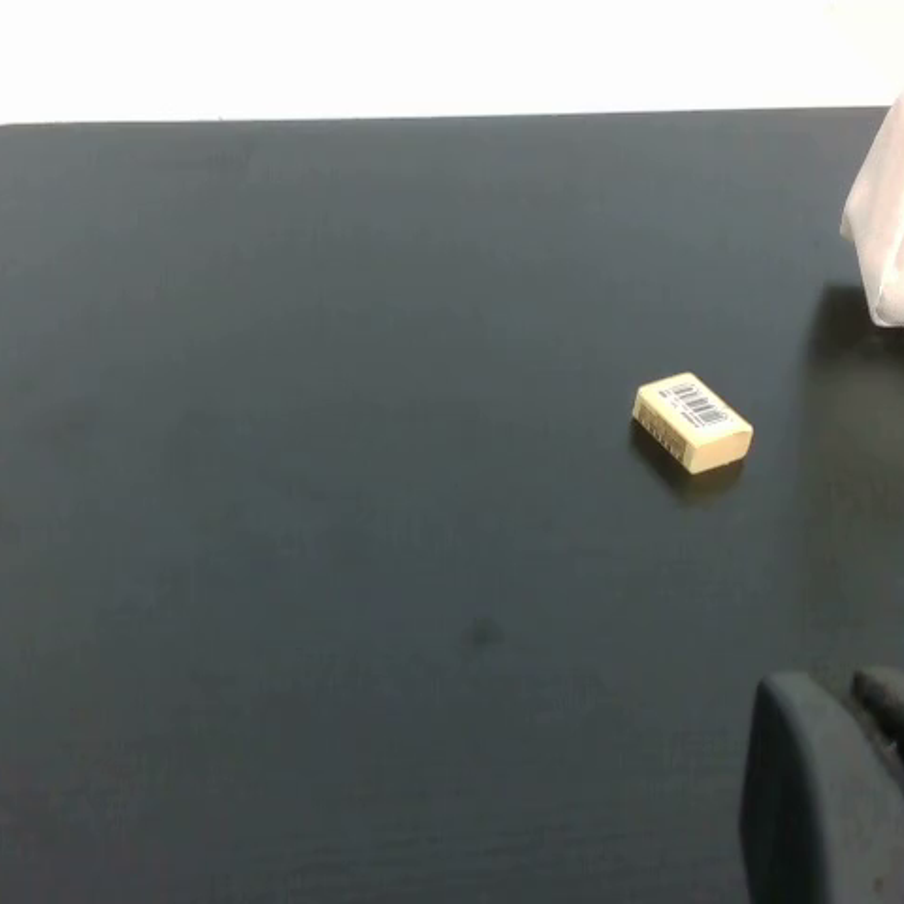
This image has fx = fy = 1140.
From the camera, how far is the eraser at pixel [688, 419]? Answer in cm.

37.0 centimetres.

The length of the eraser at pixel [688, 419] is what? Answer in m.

0.038 metres.

